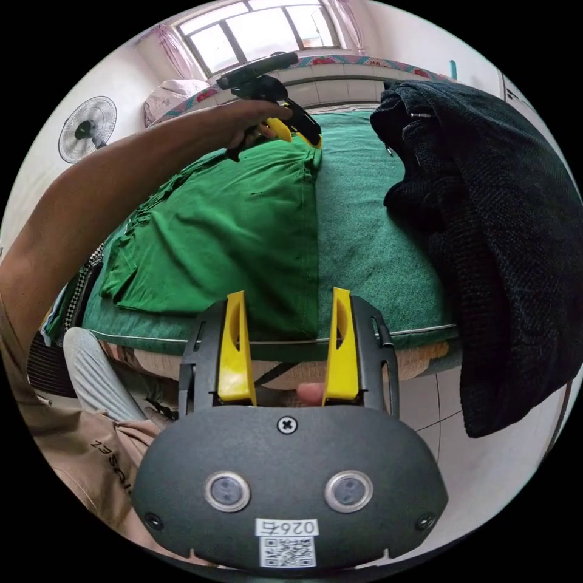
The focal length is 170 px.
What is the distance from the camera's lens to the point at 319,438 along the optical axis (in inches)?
1.60

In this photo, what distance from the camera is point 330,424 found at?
0.044m

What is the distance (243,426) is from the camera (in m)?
0.043

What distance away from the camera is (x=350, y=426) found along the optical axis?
0.043 m

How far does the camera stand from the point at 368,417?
4.5cm
